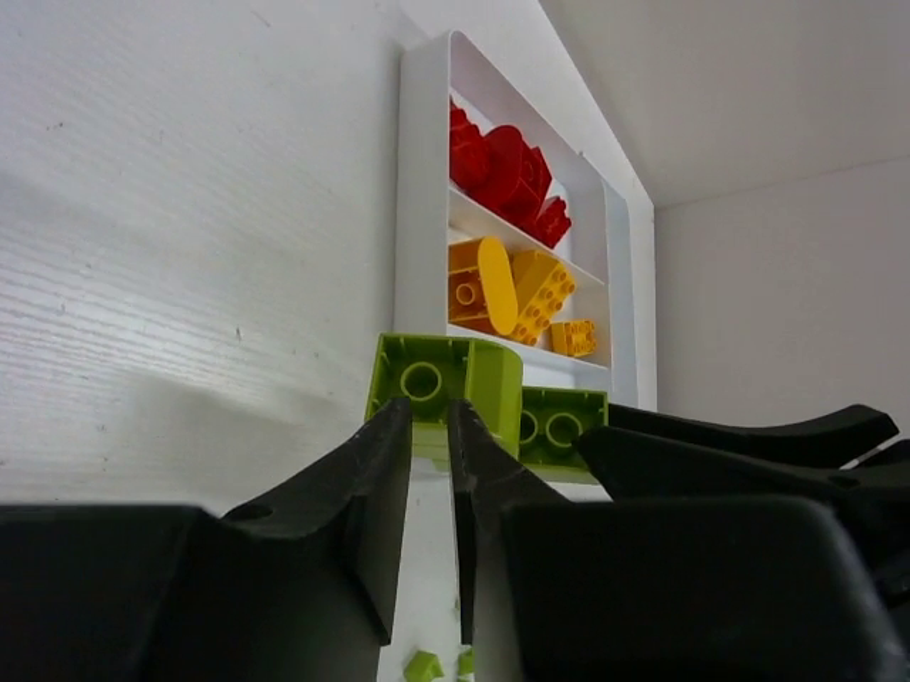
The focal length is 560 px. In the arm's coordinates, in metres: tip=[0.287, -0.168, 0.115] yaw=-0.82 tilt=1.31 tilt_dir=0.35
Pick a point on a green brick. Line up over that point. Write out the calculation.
Green brick: pixel (434, 370)
Going straight down, the gripper lands at: (199, 426)
Gap right in the image ~ 0.021 m
Gap up in the image ~ 0.015 m
Image right, in the arm's axes = (cos(yaw), sin(yaw)) = (cos(-0.82), sin(-0.82)) = (0.682, -0.731)
Image up, in the arm's axes = (-sin(yaw), cos(yaw)) = (0.731, 0.682)
Move = gap right * image right + gap up * image up = 0.021 * (0.682, -0.731) + 0.015 * (0.731, 0.682) = (0.025, -0.005) m
Target = tip + move = (0.287, -0.168) + (0.025, -0.005) = (0.312, -0.173) m
Distance to move = sqrt(0.025**2 + (-0.005)**2) = 0.025 m
Lined up already (within 0.02 m)? 0.025 >= 0.02, so no
